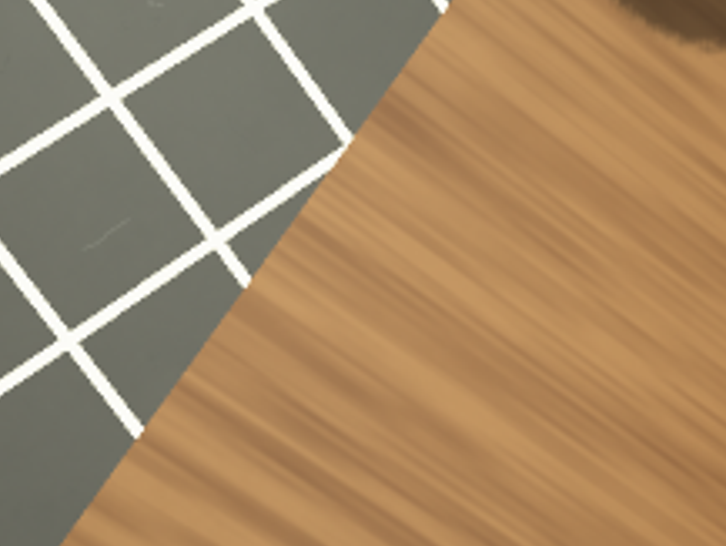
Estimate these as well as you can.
Q: The spot at (654, 289): less than 300 millimeters from camera? Yes or no?
A: Yes
Q: What distance is the spot at (45, 159) from the camera at? Roughly is fine.
A: Roughly 199 millimeters.
Q: Please tell me the depth of the spot at (483, 517) as seen from the camera. Roughly is fine.
A: Around 203 millimeters.
Q: Please report the distance between the lens and the spot at (580, 293). Roughly is fine.
A: About 211 millimeters from the camera.
